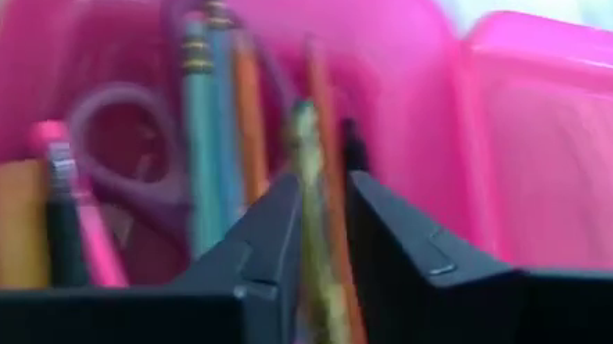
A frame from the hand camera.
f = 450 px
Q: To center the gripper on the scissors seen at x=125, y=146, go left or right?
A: left
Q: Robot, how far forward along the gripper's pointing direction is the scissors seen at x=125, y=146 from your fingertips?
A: approx. 1.4 in
